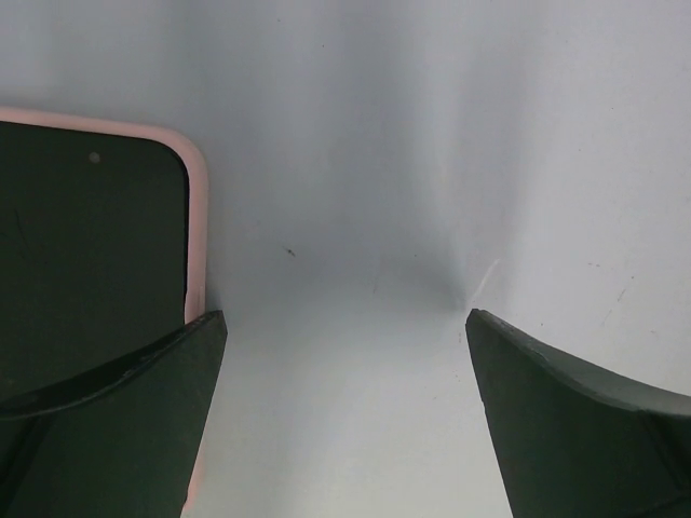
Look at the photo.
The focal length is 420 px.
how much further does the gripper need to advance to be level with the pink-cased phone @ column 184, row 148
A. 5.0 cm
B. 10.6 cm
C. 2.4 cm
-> C
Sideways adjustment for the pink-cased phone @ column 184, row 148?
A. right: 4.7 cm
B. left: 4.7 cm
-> B
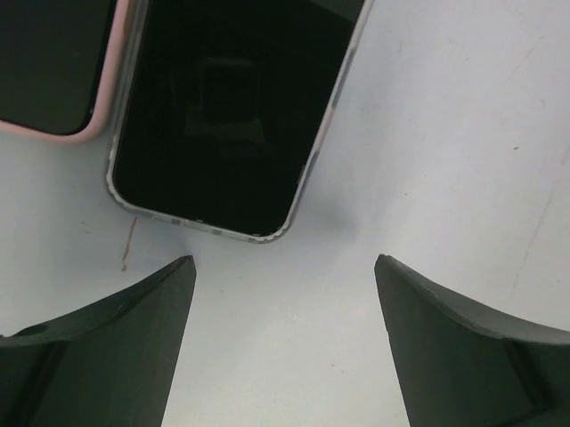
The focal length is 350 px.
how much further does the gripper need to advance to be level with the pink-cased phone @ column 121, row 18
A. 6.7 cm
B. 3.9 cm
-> B
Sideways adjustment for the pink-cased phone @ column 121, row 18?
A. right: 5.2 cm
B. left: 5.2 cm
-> B
